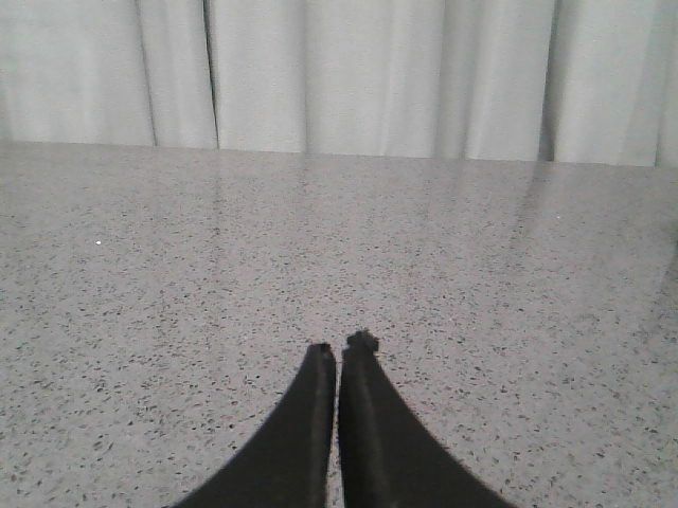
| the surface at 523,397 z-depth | 24.8 centimetres |
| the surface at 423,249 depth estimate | 39.8 centimetres |
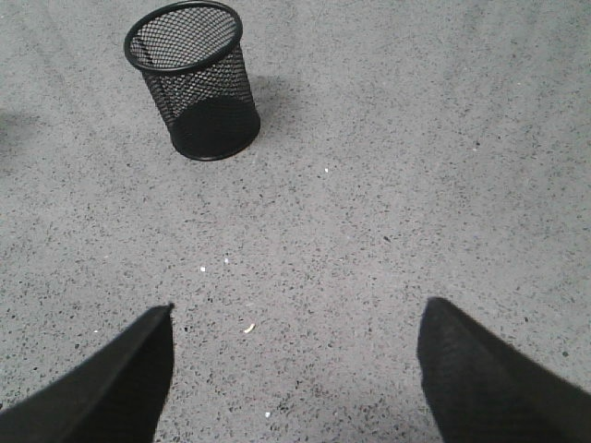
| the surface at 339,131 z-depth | 40.0 centimetres |
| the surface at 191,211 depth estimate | 36.1 centimetres |
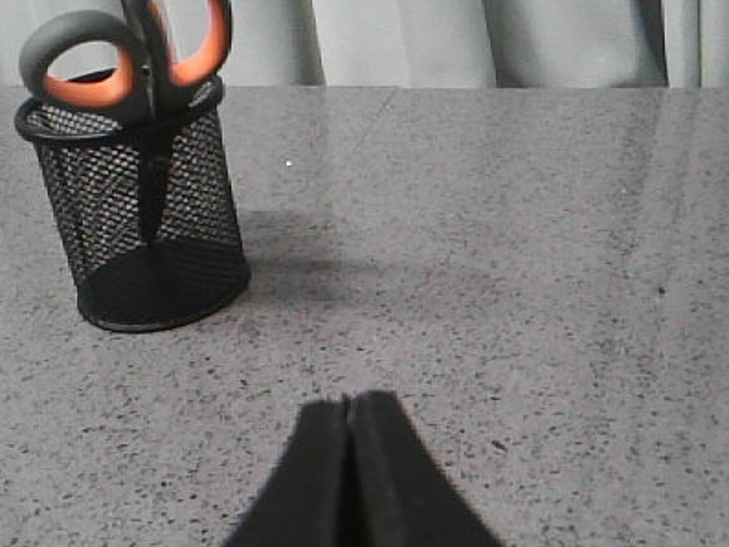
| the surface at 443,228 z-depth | 46.2 centimetres |
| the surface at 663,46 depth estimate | 63.0 centimetres |
